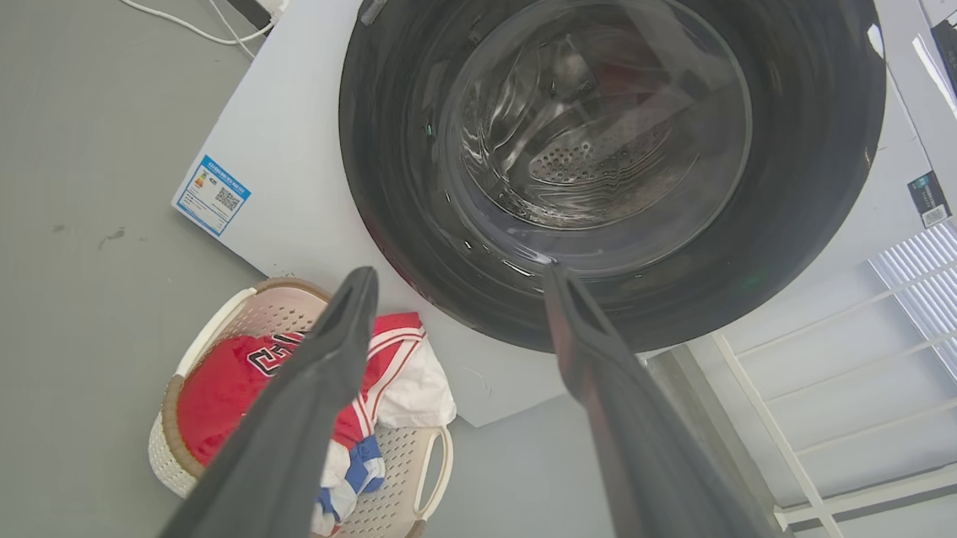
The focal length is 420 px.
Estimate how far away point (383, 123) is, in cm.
41.3
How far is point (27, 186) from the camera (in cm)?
47.9
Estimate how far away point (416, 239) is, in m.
0.48
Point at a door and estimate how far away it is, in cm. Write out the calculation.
Pixel: (812, 169)
Opposite edges: (343, 154), (873, 154)
Size in the image = 873 - 343 = 530 px
Real size ≈ 48.5 cm
Depth = focal length × real size / size in the image = 420 × 48.5 / 530 = 38.4 cm
